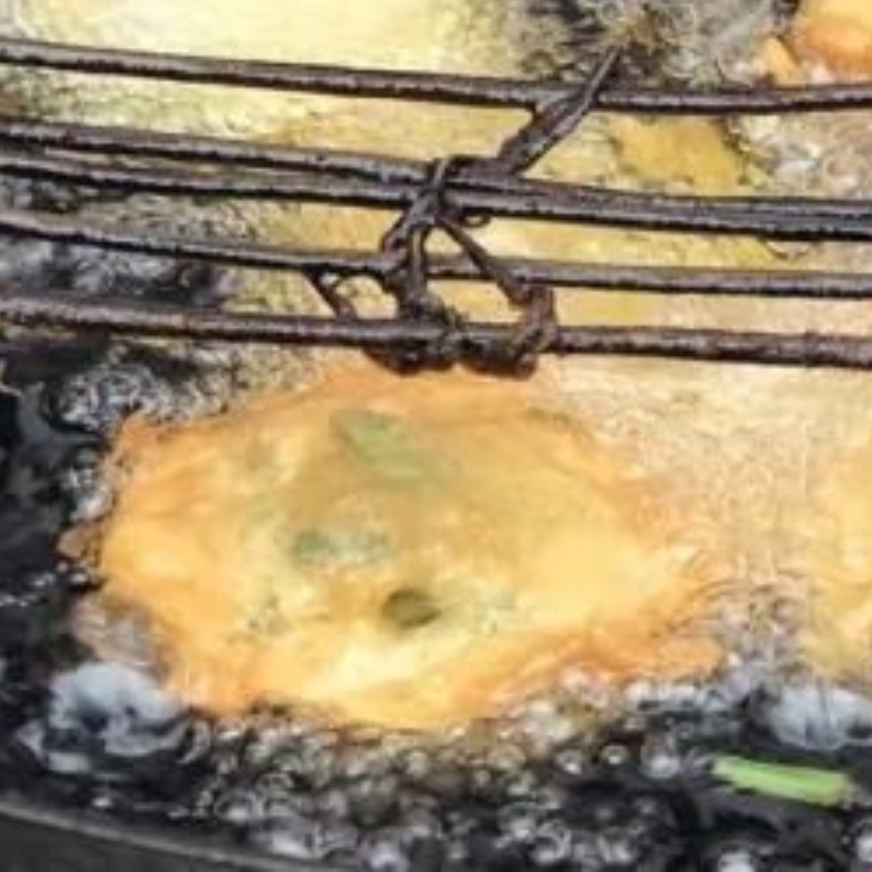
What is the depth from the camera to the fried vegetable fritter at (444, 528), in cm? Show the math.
Opposite edges: (97, 528), (713, 570)
True span across the line of sight ≈ 8.7 cm
Apparent span = sqrt((713 - 97)^2 + (570 - 528)^2) = 617 px
Focal length ≈ 4440 px
Depth = focal length * true span / apparent span = 4440 * 8.7 / 617 = 62.6 cm
